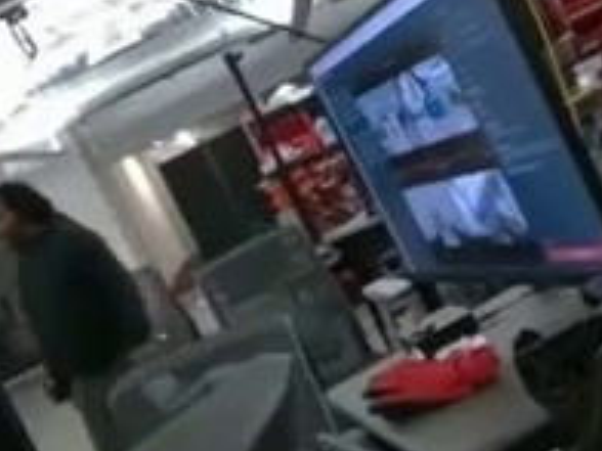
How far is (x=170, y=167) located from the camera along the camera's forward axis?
218.20 inches

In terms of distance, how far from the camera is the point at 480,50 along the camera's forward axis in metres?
1.115

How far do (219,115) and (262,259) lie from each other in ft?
7.275

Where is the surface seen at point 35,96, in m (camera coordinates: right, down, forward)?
(-1.393, -0.680, 5.359)

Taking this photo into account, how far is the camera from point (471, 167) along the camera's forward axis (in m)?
1.284

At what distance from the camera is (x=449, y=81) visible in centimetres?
121.9

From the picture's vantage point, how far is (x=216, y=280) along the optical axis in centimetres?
349.4

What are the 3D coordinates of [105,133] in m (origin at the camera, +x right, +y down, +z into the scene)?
(-1.048, -0.499, 5.487)

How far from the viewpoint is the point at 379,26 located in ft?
4.354

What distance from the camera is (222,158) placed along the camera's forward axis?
5602 mm

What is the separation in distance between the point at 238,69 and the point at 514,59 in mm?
4621

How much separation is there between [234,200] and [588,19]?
94.12 inches

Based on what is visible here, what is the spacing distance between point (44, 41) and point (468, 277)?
4.282 meters

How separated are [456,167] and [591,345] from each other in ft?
2.476

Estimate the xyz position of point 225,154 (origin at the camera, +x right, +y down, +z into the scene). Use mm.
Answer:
(-411, -393, 5605)

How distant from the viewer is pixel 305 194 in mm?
5606

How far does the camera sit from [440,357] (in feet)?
5.175
